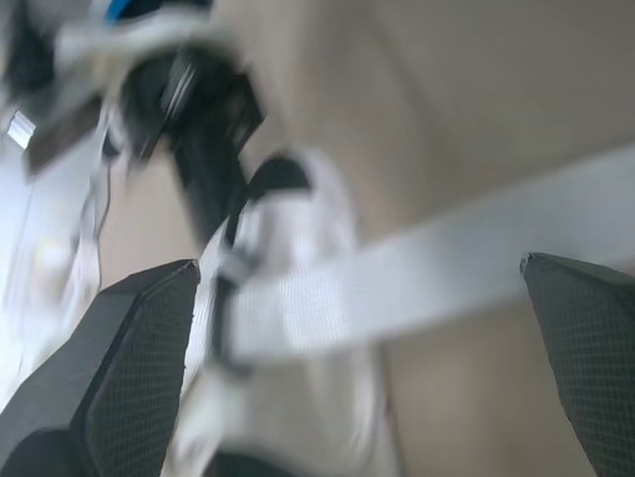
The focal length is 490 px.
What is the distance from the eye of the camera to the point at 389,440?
6.53 inches

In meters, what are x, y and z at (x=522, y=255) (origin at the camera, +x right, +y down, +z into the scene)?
(0.049, 0.004, 0.117)

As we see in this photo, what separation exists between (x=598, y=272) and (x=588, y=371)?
17 mm

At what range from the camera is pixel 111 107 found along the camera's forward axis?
21.1 cm

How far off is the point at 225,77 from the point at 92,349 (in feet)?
0.573

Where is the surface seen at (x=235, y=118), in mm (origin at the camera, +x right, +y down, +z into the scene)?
(-37, -54, 224)

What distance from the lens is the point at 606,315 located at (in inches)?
2.85

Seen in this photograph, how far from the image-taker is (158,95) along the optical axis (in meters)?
0.202

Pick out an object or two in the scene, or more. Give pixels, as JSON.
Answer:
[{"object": "loose strap", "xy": [481, 248]}]

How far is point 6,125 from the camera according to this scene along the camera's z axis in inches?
7.17

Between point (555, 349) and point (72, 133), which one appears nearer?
point (555, 349)

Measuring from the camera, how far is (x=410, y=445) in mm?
164

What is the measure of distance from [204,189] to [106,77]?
5.9 cm

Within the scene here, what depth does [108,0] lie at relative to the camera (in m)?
0.207

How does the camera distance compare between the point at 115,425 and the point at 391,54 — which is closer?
the point at 115,425

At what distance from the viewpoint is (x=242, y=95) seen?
8.92 inches

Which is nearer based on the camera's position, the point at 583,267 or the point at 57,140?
the point at 583,267
